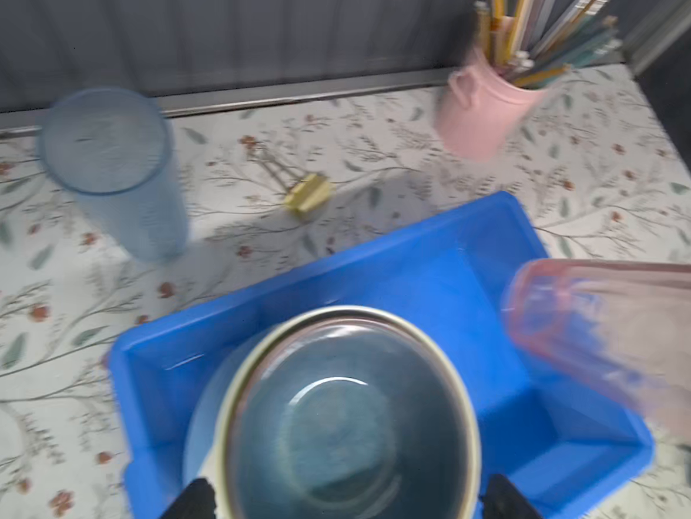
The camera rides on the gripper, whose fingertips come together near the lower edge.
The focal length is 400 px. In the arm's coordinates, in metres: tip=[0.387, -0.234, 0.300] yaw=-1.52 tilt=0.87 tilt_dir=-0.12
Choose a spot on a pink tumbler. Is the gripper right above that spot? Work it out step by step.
Pink tumbler: pixel (484, 107)
Spot straight below the gripper: (288, 467)
Gap right in the picture: about 0.199 m
Gap up in the picture: about 0.329 m
Picture right, in the arm's axes = (cos(yaw), sin(yaw)) = (cos(-1.52), sin(-1.52)) = (0.051, -0.999)
Picture up, in the arm's axes = (-sin(yaw), cos(yaw)) = (0.999, 0.051)
Move = gap right * picture right + gap up * picture up = 0.199 * (0.051, -0.999) + 0.329 * (0.999, 0.051) = (0.339, -0.182) m
Target = tip + move = (0.387, -0.234) + (0.339, -0.182) = (0.726, -0.416) m
Length of the move = sqrt(0.339^2 + (-0.182)^2) = 0.385 m
Lined up (within 0.02 m)? 0.385 >= 0.02, so no
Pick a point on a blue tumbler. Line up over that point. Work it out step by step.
Blue tumbler: pixel (104, 145)
Spot straight below the gripper: (288, 467)
Gap right in the picture: about -0.155 m
Gap up in the picture: about 0.221 m
Picture right, in the arm's axes = (cos(yaw), sin(yaw)) = (cos(-1.52), sin(-1.52)) = (0.051, -0.999)
Picture up, in the arm's axes = (-sin(yaw), cos(yaw)) = (0.999, 0.051)
Move = gap right * picture right + gap up * picture up = -0.155 * (0.051, -0.999) + 0.221 * (0.999, 0.051) = (0.213, 0.166) m
Target = tip + move = (0.387, -0.234) + (0.213, 0.166) = (0.600, -0.068) m
Length of the move = sqrt(0.213^2 + 0.166^2) = 0.270 m
Lined up before moving (within 0.02 m)? 0.270 >= 0.02, so no
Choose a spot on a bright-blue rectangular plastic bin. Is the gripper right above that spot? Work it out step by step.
Bright-blue rectangular plastic bin: pixel (566, 441)
Spot straight below the gripper: (288, 467)
Gap right in the picture: about 0.281 m
Gap up in the picture: about 0.014 m
Picture right, in the arm's axes = (cos(yaw), sin(yaw)) = (cos(-1.52), sin(-1.52)) = (0.051, -0.999)
Picture up, in the arm's axes = (-sin(yaw), cos(yaw)) = (0.999, 0.051)
Move = gap right * picture right + gap up * picture up = 0.281 * (0.051, -0.999) + 0.014 * (0.999, 0.051) = (0.028, -0.280) m
Target = tip + move = (0.387, -0.234) + (0.028, -0.280) = (0.415, -0.514) m
Length of the move = sqrt(0.028^2 + (-0.280)^2) = 0.281 m
Lined up (within 0.02 m)? 0.281 >= 0.02, so no
